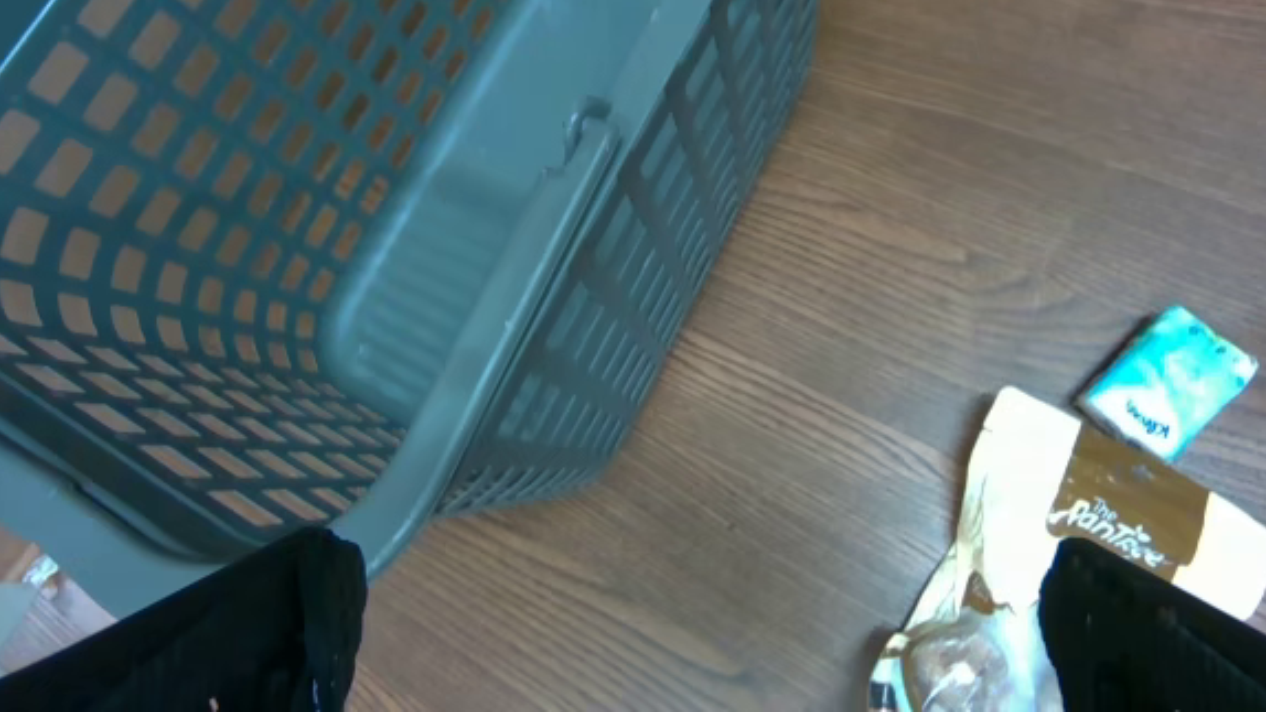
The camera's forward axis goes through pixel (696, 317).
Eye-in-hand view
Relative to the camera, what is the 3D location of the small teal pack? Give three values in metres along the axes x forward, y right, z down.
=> (0.377, 0.258, 0.029)
